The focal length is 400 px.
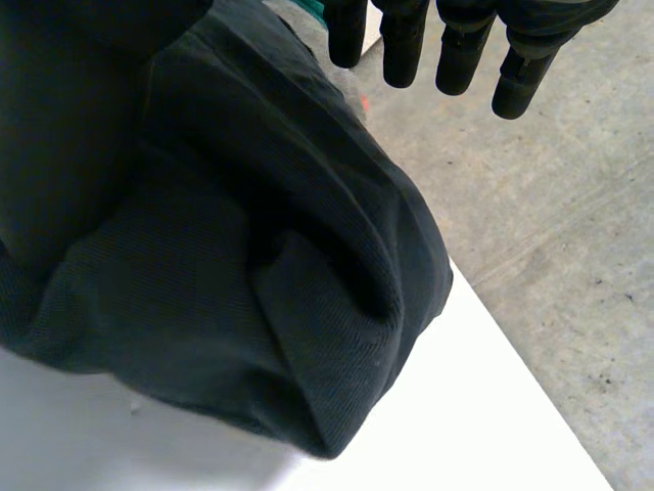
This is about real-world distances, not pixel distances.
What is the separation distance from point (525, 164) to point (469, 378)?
47.3 centimetres

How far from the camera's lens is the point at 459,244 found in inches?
27.61

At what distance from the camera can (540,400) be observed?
507 mm

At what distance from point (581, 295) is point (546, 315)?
0.186ft

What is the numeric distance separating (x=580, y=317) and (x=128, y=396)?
2.080ft

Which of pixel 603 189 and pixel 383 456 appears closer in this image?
pixel 383 456

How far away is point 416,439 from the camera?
199mm

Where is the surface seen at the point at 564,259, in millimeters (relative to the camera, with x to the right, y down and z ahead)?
(364, 26, 603)

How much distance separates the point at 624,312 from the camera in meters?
0.546

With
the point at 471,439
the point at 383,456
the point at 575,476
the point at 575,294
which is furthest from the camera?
the point at 575,294

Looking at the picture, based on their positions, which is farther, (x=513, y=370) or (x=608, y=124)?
(x=608, y=124)

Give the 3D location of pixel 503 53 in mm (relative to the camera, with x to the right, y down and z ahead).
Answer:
(331, -347, 735)

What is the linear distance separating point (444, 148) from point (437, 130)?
0.142ft

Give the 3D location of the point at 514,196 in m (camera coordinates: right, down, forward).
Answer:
(0.317, -0.075, 0.665)

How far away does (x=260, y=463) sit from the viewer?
0.121 m

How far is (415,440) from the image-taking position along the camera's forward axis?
0.649 feet

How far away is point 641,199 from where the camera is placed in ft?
1.850

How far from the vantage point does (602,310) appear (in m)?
0.561

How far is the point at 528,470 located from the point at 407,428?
16.3 centimetres

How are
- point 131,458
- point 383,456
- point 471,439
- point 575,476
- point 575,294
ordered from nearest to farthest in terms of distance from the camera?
point 131,458, point 383,456, point 471,439, point 575,476, point 575,294

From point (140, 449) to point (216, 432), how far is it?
0.022 metres

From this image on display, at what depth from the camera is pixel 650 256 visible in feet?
1.783

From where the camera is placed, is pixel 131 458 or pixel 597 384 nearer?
pixel 131 458
